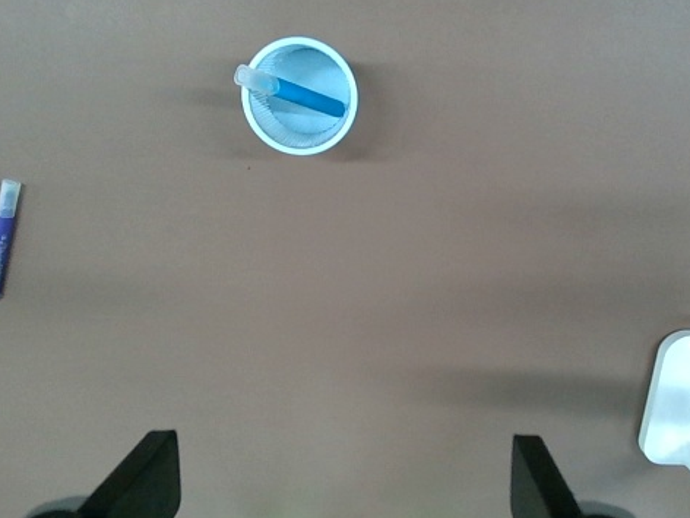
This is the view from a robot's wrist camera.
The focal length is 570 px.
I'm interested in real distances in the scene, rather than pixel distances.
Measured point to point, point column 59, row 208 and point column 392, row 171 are 33 cm apart.
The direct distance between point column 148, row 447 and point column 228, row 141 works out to 44 cm.
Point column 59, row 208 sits 58 cm from the camera.
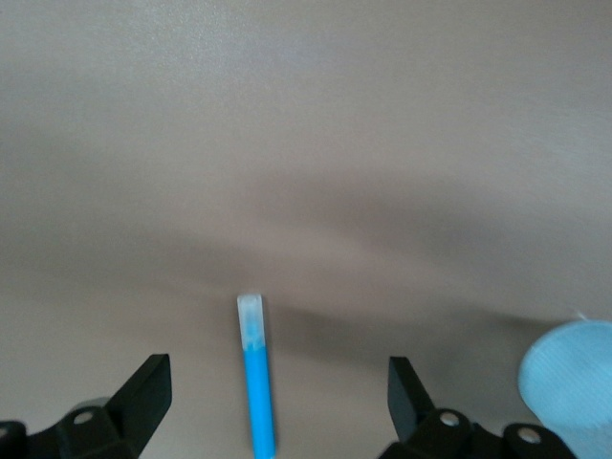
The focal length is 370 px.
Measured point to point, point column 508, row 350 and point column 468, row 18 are 20 cm apart.
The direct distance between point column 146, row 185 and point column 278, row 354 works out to 14 cm.
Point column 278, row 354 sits 25 cm from the camera.
